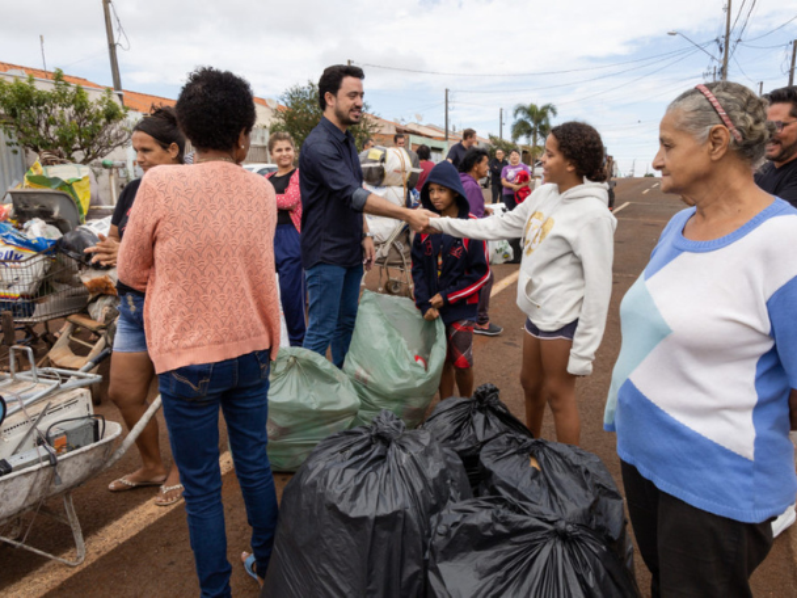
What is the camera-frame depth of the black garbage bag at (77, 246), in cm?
370.1
